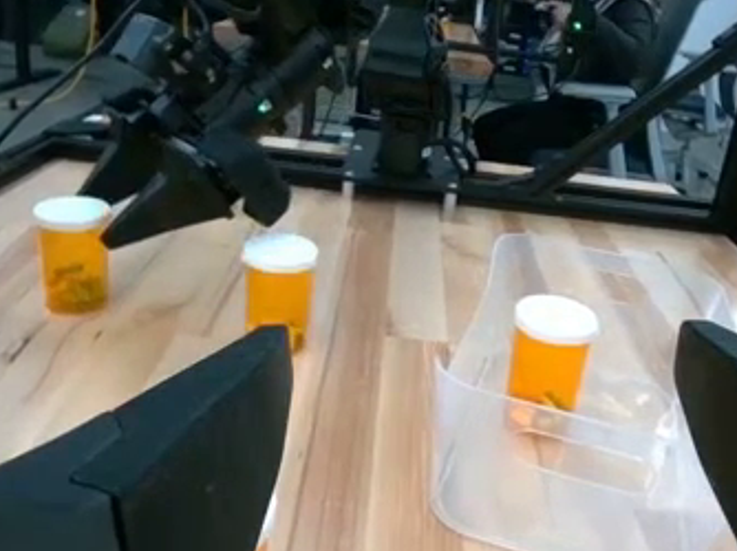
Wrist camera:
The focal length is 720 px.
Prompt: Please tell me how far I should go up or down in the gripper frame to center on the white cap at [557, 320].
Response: Down 12.2 centimeters

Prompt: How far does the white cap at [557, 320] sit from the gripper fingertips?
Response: Around 28.6 centimeters

